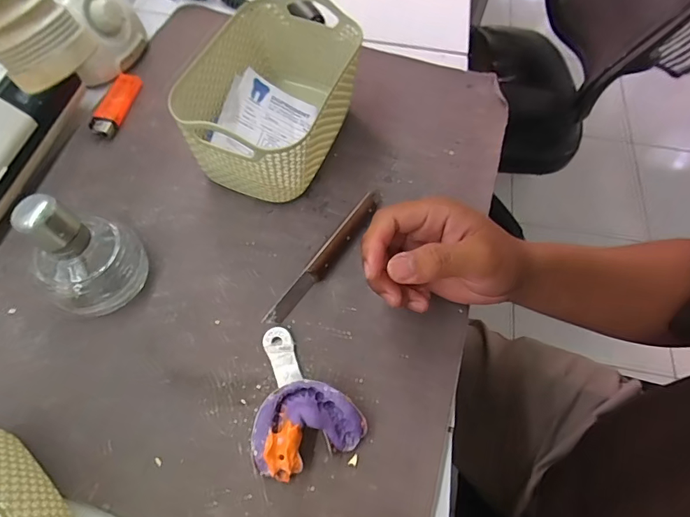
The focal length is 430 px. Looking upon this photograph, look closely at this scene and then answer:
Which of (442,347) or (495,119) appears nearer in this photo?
(442,347)

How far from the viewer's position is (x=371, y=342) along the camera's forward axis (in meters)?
0.328

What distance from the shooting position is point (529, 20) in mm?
2115

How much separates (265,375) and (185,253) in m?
0.123

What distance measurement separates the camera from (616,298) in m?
0.352

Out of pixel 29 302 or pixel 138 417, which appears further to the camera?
pixel 29 302

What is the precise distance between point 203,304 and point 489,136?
0.313 meters

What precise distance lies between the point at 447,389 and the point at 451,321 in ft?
0.178

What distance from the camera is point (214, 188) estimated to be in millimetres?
381

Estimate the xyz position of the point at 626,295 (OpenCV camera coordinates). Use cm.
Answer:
(22.1, 2.9, 35.1)

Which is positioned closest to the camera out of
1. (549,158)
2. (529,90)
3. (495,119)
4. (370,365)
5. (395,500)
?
(395,500)

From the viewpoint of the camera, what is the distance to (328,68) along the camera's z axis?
0.420 m

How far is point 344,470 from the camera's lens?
11.25 inches

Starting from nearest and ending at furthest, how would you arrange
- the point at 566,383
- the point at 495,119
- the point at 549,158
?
the point at 495,119
the point at 566,383
the point at 549,158

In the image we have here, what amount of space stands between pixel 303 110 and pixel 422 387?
10.87 inches

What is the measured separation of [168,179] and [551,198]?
4.233 feet

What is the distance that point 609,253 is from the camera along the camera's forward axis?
358mm

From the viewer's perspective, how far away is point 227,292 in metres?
0.339

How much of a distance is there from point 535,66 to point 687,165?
0.685 meters

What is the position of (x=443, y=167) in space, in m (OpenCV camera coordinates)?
(0.092, -0.086, 0.410)

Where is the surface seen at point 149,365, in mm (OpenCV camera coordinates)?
(-144, 79, 310)

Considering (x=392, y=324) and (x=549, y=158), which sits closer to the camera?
(x=392, y=324)

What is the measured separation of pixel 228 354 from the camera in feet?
1.038
